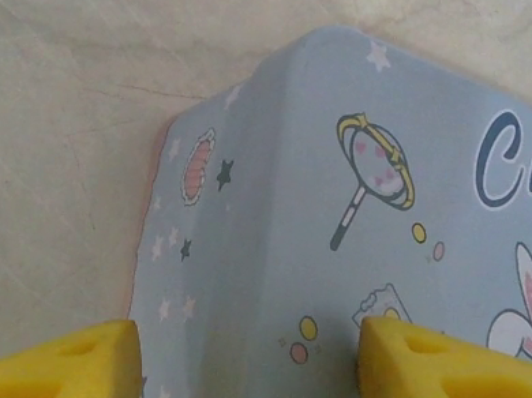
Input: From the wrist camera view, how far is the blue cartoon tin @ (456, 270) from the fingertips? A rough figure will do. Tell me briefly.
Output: 5 centimeters from the fingertips.
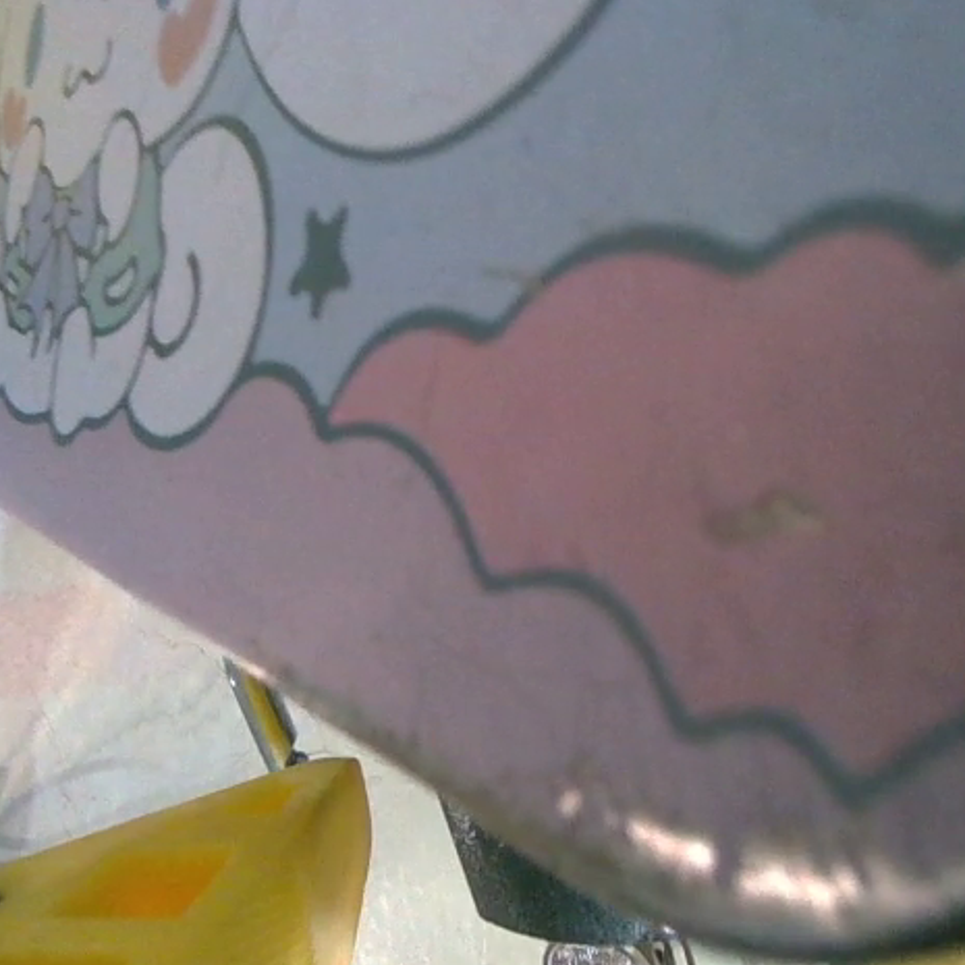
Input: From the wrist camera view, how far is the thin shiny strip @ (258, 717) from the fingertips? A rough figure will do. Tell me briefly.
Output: 12 centimeters from the fingertips.
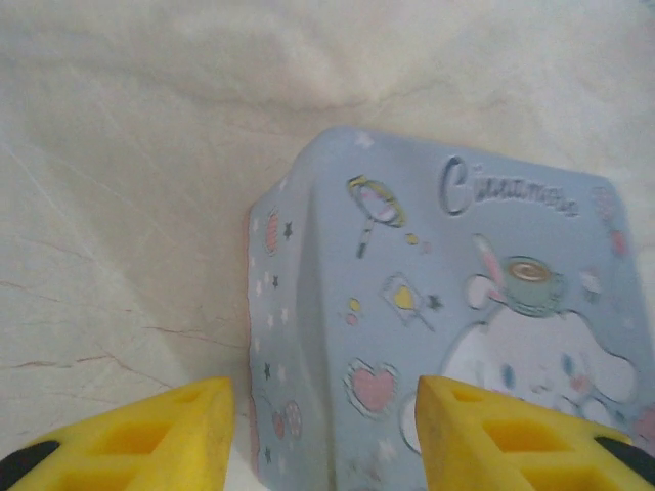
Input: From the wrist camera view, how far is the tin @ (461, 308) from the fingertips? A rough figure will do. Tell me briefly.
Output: 6 centimeters from the fingertips.
